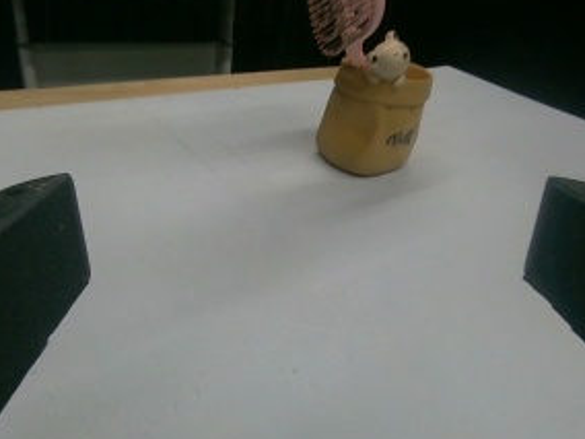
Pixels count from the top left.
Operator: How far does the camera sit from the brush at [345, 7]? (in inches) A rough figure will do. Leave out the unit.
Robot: 12
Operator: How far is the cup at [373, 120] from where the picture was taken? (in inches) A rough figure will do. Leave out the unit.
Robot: 13
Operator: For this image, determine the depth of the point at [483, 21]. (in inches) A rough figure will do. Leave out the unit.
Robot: 49
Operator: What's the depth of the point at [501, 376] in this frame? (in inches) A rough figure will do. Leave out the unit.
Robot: 8
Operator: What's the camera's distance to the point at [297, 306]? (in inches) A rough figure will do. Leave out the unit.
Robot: 9
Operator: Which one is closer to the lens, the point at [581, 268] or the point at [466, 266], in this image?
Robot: point at [581, 268]
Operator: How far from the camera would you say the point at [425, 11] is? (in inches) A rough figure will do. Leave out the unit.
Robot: 55
